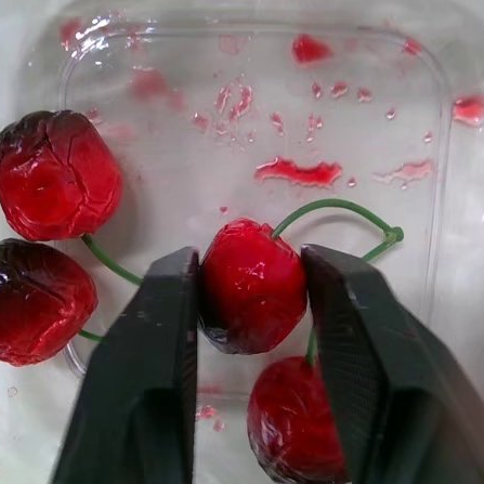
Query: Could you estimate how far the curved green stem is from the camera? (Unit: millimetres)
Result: Its depth is about 116 mm.
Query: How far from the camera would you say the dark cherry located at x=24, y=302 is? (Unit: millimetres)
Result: About 102 mm.
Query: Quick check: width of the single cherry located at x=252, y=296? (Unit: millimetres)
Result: It measures about 22 mm.
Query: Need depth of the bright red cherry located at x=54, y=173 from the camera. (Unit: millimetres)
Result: I'd say 98 mm.
